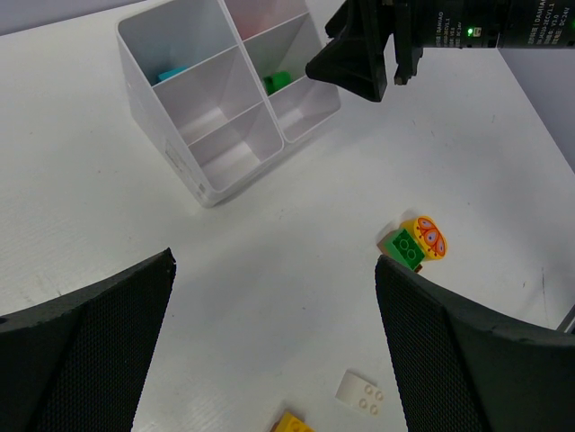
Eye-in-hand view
### Would the NumPy slice img[:, img.shape[1] // 2:] include the small green brick at column 402, row 247?
yes

### For the slowest grab of the small green brick at column 402, row 247, should the gripper parked at the left or right edge of the picture be used?
left

